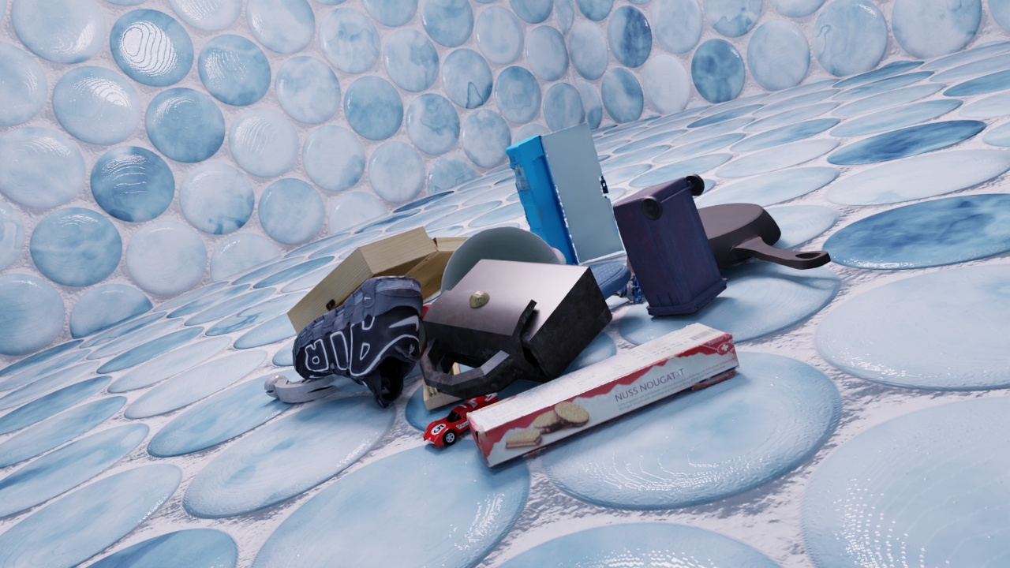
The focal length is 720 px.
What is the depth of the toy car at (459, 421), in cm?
80.4
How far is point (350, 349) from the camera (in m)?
0.93
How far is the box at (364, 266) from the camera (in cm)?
113.2
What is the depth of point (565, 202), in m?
1.22
